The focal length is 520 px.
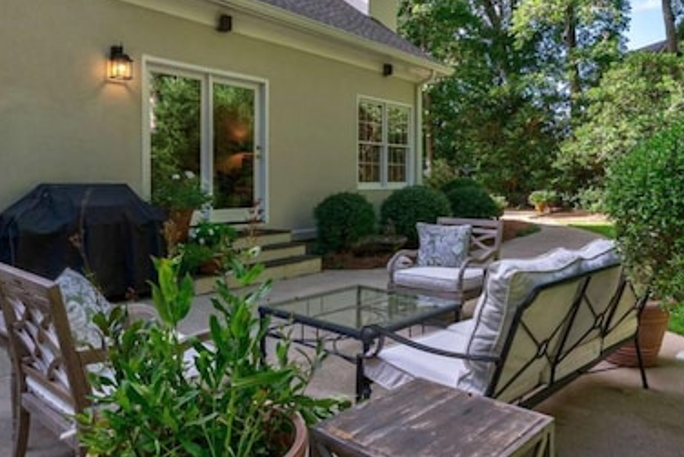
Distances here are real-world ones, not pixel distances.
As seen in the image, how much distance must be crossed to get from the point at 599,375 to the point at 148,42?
5953 millimetres

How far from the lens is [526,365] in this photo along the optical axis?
8.11 feet

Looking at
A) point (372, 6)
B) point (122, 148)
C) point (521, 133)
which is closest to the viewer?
point (122, 148)

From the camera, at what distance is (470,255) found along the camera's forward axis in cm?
589

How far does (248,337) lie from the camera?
170 cm

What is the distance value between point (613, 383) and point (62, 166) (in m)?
5.67

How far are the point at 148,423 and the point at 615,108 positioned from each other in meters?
13.3

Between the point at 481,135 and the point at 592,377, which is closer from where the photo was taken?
the point at 592,377

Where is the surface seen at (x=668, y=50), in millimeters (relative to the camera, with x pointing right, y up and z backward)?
(9300, 5065, -13685)

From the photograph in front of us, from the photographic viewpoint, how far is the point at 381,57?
9.39 meters

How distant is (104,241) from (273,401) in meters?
4.23

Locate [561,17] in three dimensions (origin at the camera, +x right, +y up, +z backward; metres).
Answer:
(5.97, 5.74, -13.24)

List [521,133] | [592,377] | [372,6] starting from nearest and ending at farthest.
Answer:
[592,377] → [372,6] → [521,133]

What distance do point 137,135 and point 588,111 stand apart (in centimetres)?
1135

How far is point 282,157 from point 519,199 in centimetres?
1063

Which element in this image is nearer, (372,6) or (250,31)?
(250,31)

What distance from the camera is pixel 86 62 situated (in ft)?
19.4

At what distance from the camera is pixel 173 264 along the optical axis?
1.86 metres

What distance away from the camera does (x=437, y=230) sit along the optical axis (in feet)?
19.0

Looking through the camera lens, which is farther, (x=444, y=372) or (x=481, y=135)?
(x=481, y=135)

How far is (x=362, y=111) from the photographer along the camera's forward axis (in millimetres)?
9523

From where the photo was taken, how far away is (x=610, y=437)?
2801mm

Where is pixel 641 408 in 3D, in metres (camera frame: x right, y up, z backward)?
(1.80, -1.07, -3.11)
